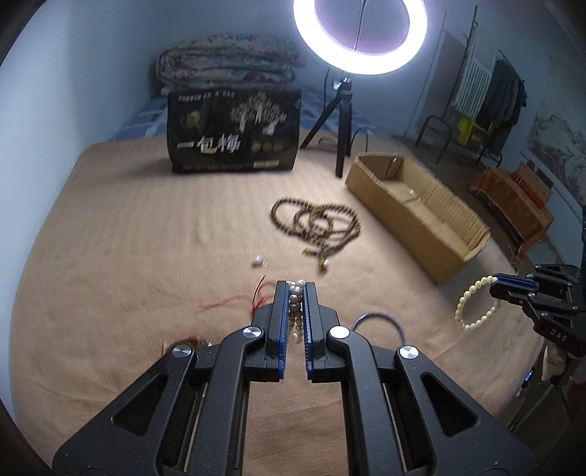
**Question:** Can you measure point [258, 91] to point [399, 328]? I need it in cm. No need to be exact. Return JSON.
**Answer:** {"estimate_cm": 41}

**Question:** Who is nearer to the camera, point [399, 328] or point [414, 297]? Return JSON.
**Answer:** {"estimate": "point [399, 328]"}

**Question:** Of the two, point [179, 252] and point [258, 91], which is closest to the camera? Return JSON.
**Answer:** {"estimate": "point [179, 252]"}

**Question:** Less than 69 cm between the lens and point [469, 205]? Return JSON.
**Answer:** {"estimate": false}

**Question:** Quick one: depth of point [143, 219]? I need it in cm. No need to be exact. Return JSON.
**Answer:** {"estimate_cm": 28}

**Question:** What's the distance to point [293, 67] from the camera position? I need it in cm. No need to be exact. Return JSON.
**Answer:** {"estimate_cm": 94}

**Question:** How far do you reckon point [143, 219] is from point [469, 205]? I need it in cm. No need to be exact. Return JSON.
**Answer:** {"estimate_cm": 179}

